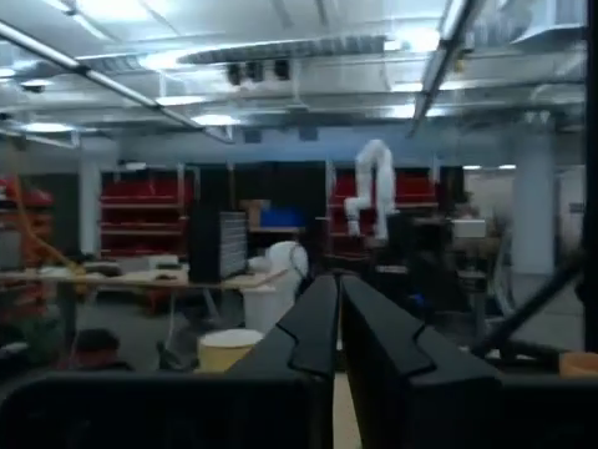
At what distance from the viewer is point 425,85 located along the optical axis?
13.537 ft

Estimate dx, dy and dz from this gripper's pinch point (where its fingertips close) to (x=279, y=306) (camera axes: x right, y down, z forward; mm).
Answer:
(-150, 569, 2808)

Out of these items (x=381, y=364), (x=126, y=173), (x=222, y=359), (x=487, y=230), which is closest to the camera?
(x=381, y=364)

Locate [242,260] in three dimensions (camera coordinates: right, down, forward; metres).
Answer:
(-0.367, 0.231, 2.639)

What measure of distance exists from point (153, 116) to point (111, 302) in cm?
233.2

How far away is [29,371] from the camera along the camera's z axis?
10.486ft

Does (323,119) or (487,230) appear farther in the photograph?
(323,119)

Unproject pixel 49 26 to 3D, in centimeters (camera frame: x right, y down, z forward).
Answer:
(-220.9, -174.8, 359.7)

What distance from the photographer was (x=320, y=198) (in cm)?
472.8

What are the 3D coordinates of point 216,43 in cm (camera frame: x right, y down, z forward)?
(-78.9, -173.3, 387.1)

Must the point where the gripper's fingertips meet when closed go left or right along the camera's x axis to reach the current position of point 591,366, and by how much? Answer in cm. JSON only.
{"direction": "right", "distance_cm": 38.9}

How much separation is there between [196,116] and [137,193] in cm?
124.0

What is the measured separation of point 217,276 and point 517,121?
3.953 m

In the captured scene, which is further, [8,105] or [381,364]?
[8,105]

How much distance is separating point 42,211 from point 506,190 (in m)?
4.748

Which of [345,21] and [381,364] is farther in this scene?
[345,21]

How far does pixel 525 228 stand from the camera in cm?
437.2

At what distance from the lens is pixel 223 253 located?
232.7cm

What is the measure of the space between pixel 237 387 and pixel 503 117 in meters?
5.234

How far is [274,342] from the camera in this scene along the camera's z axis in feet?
0.224

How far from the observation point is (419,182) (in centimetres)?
457.3

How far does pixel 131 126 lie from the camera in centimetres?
522.9

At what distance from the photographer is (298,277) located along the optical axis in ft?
9.989

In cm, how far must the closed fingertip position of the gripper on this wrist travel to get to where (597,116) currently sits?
80.1

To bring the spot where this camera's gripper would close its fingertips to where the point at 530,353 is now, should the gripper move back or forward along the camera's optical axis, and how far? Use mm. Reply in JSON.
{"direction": "forward", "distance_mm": 648}

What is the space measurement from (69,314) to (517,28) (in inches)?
169.03

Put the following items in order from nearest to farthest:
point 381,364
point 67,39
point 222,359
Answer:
point 381,364, point 222,359, point 67,39
